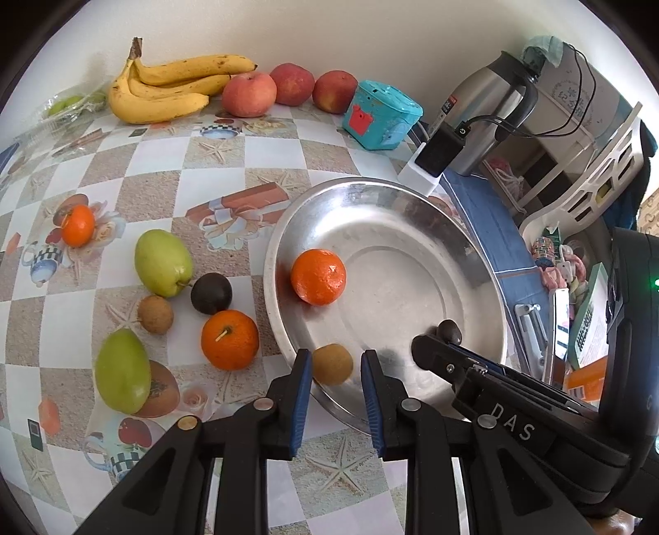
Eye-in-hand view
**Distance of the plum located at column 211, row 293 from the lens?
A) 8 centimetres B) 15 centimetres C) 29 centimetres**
B

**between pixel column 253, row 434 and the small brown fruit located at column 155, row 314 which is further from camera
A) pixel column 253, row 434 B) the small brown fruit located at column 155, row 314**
B

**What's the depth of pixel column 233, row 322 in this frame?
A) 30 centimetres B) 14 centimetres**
B

